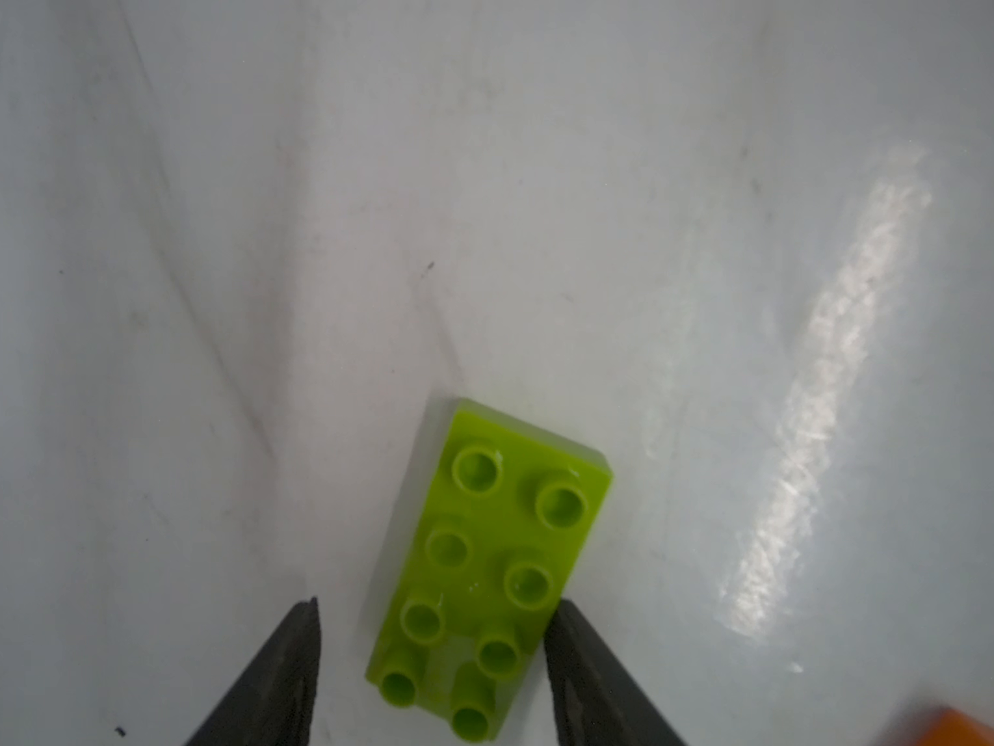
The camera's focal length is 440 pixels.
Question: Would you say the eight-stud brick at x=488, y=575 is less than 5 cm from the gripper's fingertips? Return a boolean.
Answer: true

